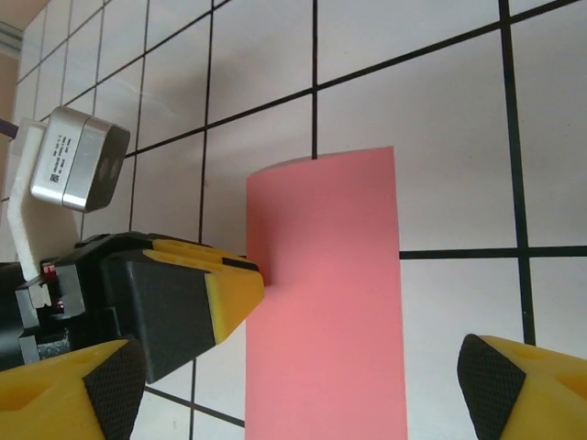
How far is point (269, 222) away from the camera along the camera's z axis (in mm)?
225

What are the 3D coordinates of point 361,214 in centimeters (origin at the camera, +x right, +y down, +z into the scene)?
(3.5, -0.5, 18.7)

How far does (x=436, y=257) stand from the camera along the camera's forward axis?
162 millimetres

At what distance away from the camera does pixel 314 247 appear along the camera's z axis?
203mm

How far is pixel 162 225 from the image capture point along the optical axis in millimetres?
294

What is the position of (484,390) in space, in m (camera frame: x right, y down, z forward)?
(0.044, 0.038, 0.082)

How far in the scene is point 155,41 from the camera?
33.9 centimetres

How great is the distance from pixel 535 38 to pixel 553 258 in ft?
0.298

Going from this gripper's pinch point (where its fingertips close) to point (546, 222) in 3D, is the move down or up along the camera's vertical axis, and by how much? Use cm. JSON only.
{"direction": "up", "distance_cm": 3.5}

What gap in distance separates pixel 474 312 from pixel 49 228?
192 millimetres

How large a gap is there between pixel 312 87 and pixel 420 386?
0.170 metres

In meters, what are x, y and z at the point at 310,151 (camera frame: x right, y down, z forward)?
(0.010, -0.042, 0.212)

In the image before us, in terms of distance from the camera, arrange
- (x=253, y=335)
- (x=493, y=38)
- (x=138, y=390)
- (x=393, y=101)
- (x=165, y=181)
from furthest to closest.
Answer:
(x=165, y=181), (x=253, y=335), (x=393, y=101), (x=493, y=38), (x=138, y=390)

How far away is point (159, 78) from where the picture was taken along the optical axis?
32.6cm

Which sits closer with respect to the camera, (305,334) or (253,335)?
(305,334)

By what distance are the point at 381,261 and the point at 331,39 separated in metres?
0.133

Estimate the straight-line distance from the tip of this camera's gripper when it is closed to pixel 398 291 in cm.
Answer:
9.1

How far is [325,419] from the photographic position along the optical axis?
0.609 feet

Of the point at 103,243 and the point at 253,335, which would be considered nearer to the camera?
the point at 103,243

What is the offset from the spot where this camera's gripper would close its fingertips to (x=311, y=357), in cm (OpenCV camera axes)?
(0.8, 3.7, 10.2)

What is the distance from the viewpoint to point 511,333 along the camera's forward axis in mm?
142

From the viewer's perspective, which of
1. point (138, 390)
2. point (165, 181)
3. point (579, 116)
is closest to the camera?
point (138, 390)

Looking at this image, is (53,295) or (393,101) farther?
(393,101)

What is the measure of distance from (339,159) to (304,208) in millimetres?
34

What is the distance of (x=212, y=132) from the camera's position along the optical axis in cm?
27.0

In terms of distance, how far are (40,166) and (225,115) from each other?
0.138m

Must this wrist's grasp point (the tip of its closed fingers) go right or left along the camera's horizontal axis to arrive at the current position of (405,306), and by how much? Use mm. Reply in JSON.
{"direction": "right", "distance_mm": 50}
